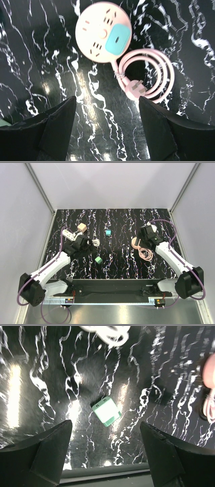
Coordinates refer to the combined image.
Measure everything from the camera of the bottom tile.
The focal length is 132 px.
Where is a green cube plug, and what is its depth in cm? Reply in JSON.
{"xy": [106, 411], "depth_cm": 24.6}
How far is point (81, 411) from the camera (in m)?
0.256
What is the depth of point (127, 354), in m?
0.258
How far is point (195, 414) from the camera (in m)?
0.393
